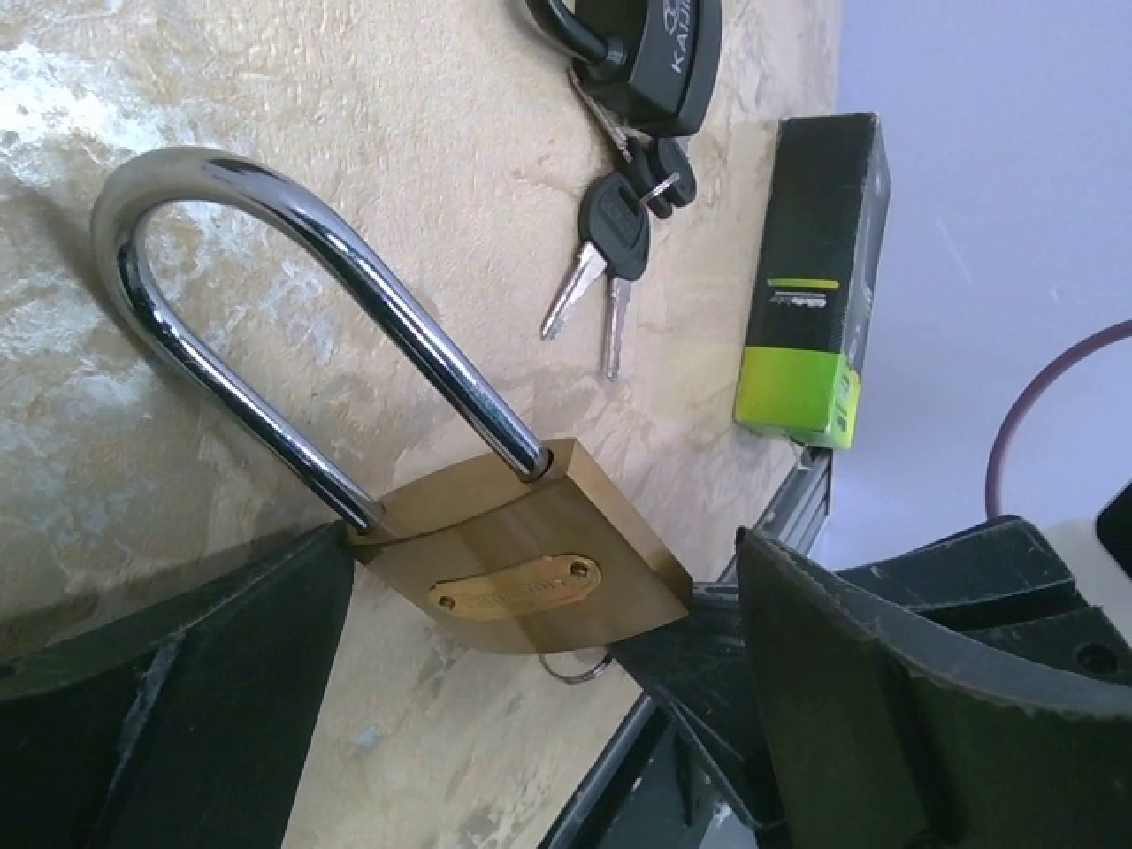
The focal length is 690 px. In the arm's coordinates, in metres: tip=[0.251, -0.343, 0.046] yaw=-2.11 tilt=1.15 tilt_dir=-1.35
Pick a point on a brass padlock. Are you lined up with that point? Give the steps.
Brass padlock: pixel (520, 568)
Going straight down, the gripper lands at: (401, 514)
Gap right in the picture ≈ -0.019 m, after correcting for the viewing angle (in raw pixels, the point is right of the landing spot)
Gap up in the picture ≈ 0.002 m
Picture right, in the arm's axes = (cos(yaw), sin(yaw)) = (cos(-2.11), sin(-2.11)) = (-0.513, -0.858)
Picture up, in the arm's axes = (-sin(yaw), cos(yaw)) = (0.858, -0.513)
Move = gap right × picture right + gap up × picture up = -0.019 × (-0.513, -0.858) + 0.002 × (0.858, -0.513) = (0.011, 0.015) m
Goal = tip + move = (0.251, -0.343) + (0.011, 0.015) = (0.262, -0.328) m
Length of the move = √(0.011² + 0.015²) = 0.019 m
Lined up (within 0.02 m)? 0.019 < 0.02, so yes
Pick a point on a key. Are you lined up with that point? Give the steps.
Key: pixel (572, 665)
Going straight down, the gripper lands at: (401, 514)
Gap right in the picture ≈ 0.090 m
Gap up in the picture ≈ -0.082 m
Picture right, in the arm's axes = (cos(yaw), sin(yaw)) = (cos(-2.11), sin(-2.11)) = (-0.513, -0.858)
Picture up, in the arm's axes = (-sin(yaw), cos(yaw)) = (0.858, -0.513)
Move = gap right × picture right + gap up × picture up = 0.090 × (-0.513, -0.858) + (-0.082) × (0.858, -0.513) = (-0.117, -0.035) m
Goal = tip + move = (0.251, -0.343) + (-0.117, -0.035) = (0.134, -0.378) m
Length of the move = √((-0.117)² + (-0.035)²) = 0.122 m
Lined up (within 0.02 m)? 0.122 ≥ 0.02, so no
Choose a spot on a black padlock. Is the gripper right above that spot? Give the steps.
Black padlock: pixel (651, 53)
Going straight down, the gripper lands at: (401, 514)
Gap right in the picture ≈ 0.076 m
Gap up in the picture ≈ 0.125 m
Picture right, in the arm's axes = (cos(yaw), sin(yaw)) = (cos(-2.11), sin(-2.11)) = (-0.513, -0.858)
Picture up, in the arm's axes = (-sin(yaw), cos(yaw)) = (0.858, -0.513)
Move = gap right × picture right + gap up × picture up = 0.076 × (-0.513, -0.858) + 0.125 × (0.858, -0.513) = (0.068, -0.129) m
Goal = tip + move = (0.251, -0.343) + (0.068, -0.129) = (0.319, -0.472) m
Length of the move = √(0.068² + (-0.129)²) = 0.146 m
Lined up (within 0.02 m)? 0.146 ≥ 0.02, so no
